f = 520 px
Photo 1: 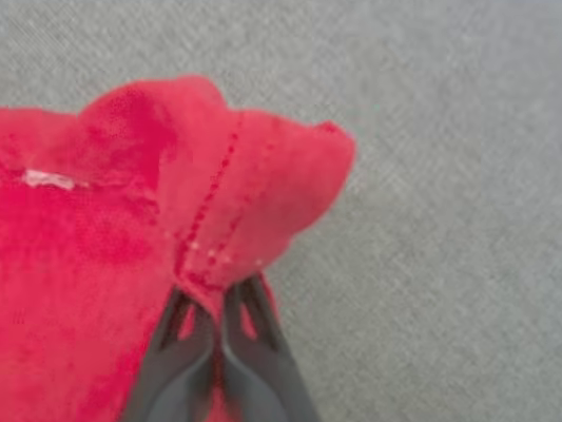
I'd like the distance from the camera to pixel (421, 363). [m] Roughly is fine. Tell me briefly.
About 0.20 meters.
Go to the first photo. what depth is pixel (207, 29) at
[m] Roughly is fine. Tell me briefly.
0.20 meters, roughly.
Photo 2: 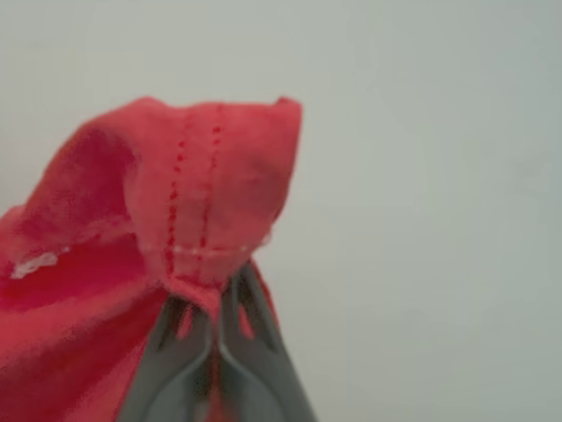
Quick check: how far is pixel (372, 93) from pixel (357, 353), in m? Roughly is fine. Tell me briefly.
About 0.17 meters, straight-line.
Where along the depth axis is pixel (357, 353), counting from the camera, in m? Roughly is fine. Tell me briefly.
Estimated at 0.34 meters.
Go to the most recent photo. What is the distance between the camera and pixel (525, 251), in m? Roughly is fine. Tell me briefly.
Estimated at 0.32 meters.
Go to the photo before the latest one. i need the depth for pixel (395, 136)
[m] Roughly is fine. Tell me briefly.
0.21 meters or so.
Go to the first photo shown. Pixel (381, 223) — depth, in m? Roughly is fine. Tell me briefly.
It's 0.20 meters away.
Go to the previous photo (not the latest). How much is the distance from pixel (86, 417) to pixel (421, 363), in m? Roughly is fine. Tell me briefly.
It's about 0.12 meters.
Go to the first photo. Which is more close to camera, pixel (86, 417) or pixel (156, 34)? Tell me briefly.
That's pixel (86, 417).
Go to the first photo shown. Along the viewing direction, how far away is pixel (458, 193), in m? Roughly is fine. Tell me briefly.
Depth: 0.22 meters.
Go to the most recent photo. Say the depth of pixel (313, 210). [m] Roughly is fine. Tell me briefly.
0.34 meters, roughly.
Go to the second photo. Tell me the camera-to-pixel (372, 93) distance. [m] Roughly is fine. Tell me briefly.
About 0.34 meters from the camera.
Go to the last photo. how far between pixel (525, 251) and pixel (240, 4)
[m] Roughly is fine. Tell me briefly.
Approximately 0.23 meters.
